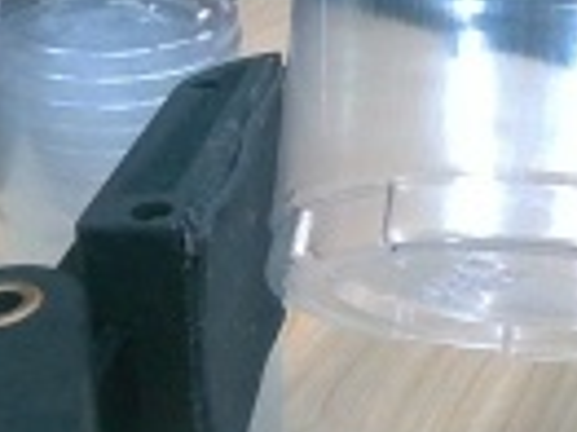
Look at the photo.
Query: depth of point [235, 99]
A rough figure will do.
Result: Approximately 10 cm.
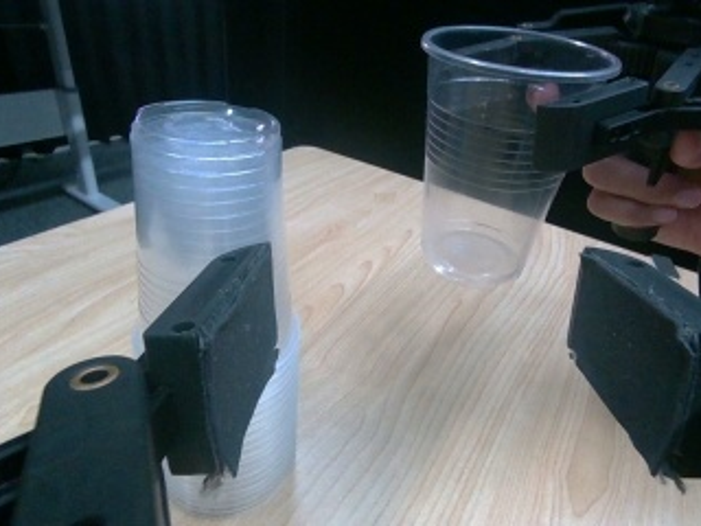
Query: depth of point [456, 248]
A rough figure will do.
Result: Approximately 20 cm.
